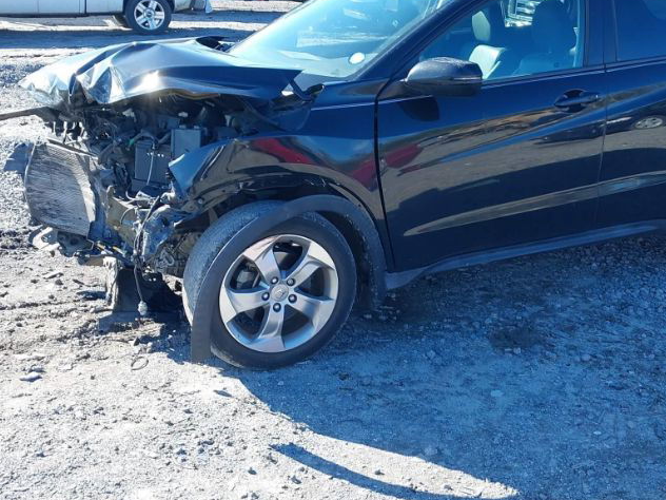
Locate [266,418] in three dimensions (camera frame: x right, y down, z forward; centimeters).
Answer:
(-28, 71, 401)

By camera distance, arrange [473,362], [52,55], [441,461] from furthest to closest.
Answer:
[52,55] > [473,362] > [441,461]

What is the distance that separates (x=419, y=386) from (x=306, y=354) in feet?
1.80

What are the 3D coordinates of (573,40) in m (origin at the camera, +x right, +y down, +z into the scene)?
(1.28, -1.11, 4.85)

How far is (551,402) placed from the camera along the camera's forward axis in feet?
13.6

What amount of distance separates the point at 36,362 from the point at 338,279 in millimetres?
1445

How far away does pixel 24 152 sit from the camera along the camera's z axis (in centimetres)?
503

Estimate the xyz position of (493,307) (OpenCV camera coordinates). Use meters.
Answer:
(0.88, 0.31, 5.08)

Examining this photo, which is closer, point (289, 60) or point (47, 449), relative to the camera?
point (47, 449)

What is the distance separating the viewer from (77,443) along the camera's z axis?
12.5 feet

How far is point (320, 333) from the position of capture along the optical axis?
439 centimetres

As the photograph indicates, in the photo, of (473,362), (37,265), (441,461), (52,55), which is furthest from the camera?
(52,55)

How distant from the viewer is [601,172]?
4.94 metres

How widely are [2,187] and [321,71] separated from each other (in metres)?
3.51

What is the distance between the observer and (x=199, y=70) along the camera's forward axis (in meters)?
4.12

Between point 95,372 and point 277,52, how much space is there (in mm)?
1915

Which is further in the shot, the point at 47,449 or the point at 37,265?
the point at 37,265

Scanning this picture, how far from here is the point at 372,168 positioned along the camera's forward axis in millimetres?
4325

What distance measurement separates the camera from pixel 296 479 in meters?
3.61

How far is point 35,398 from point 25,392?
70mm

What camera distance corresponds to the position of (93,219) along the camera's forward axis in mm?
4588

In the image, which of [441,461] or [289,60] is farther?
[289,60]

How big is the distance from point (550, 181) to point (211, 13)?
55.4 feet
